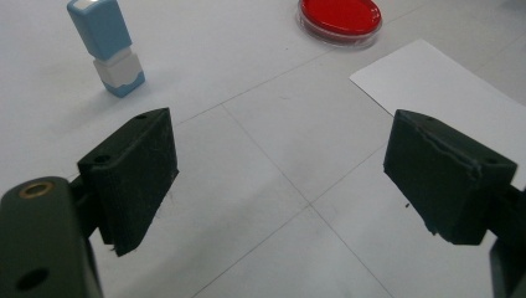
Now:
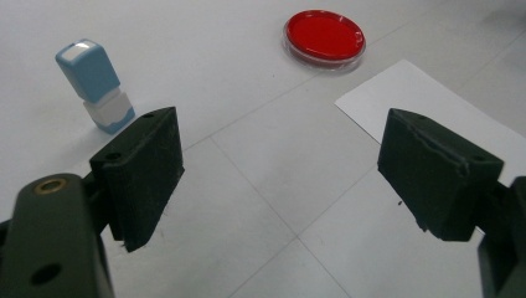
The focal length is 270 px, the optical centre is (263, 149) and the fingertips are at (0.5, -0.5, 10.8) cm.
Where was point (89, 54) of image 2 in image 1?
[102, 5]
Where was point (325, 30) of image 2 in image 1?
[341, 5]
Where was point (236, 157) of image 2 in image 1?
[248, 124]
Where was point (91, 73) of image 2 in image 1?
[103, 27]
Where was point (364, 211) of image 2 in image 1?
[379, 183]
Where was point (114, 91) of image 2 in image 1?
[126, 50]
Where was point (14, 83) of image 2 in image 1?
[22, 44]
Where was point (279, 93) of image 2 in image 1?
[293, 66]
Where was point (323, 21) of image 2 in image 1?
out of view
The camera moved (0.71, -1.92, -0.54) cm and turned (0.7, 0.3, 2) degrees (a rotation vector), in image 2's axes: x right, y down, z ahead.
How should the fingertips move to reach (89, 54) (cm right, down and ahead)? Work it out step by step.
Match in image 1: (102, 5)
Lens distortion: small
Without the rotation = (102, 5) rotated by (-0.7, -0.3, -2) degrees = (96, 14)
Shift in y = 14 - 54 = -40 px
Pixels from centre = 14 - 149 = -135 px
Depth = (focal length * move down - pixels from centre * move ahead) / shift = (270 * (-1.92) - (-135) * (-0.54)) / (-40) = (-518.4 - 72.9) / (-40) = -591.3 / (-40) = 14.8 cm
Right of the camera = (x - centre x) * depth / focal length = (89 - 263) * 14.8 / 270 = -9.5 cm
Down from the camera = (y - centre y) * depth / focal length = (54 - 149) * 14.8 / 270 = -5.2 cm
From the fingertips = (right, down, depth) - fingertips = (-9.5, -5.2, 14.8) - (0.5, -0.5, 10.8) = (-10.0, -4.7, 4.0) cm
Between the fingers? no
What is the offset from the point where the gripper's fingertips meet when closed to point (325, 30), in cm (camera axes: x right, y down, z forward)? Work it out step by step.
Match in image 1: (341, 5)
Lens distortion: small
Without the rotation = (341, 5) rotated by (-0.7, -0.3, -2) degrees = (334, 7)
Shift in y = 7 - 30 = -23 px
Pixels from centre = 7 - 149 = -142 px
Depth = (focal length * move down - pixels from centre * move ahead) / shift = (270 * (-1.92) - (-142) * (-0.54)) / (-23) = (-518.4 - 76.68) / (-23) = -595.08 / (-23) = 25.9 cm
Right of the camera = (x - centre x) * depth / focal length = (325 - 263) * 25.9 / 270 = 5.9 cm
Down from the camera = (y - centre y) * depth / focal length = (30 - 149) * 25.9 / 270 = -11.4 cm
From the fingertips = (right, down, depth) - fingertips = (5.9, -11.4, 25.9) - (0.5, -0.5, 10.8) = (5.4, -10.9, 15.1) cm
Between the fingers? no
